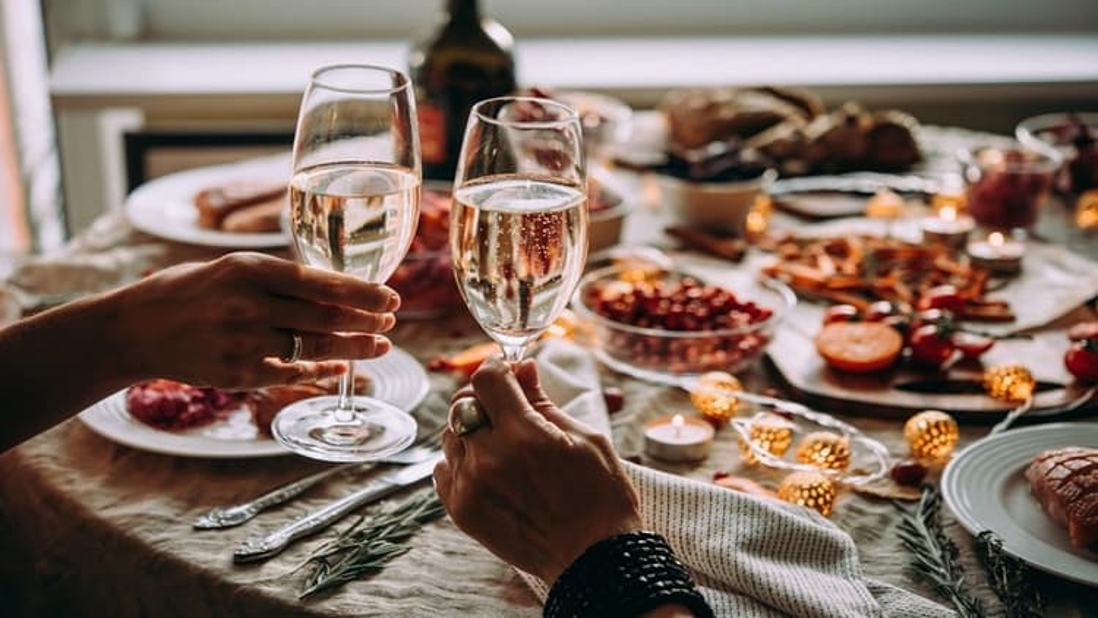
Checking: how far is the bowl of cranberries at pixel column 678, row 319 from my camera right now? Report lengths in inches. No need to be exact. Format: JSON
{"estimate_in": 54}
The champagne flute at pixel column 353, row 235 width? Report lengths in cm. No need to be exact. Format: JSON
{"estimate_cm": 7}
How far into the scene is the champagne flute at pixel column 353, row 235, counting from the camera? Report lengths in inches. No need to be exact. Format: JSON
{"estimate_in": 45}
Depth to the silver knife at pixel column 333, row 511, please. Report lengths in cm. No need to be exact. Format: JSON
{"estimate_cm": 116}
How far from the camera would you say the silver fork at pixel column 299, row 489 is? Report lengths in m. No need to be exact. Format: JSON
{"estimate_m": 1.19}
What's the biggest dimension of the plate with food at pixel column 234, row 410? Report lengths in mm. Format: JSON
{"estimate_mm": 223}
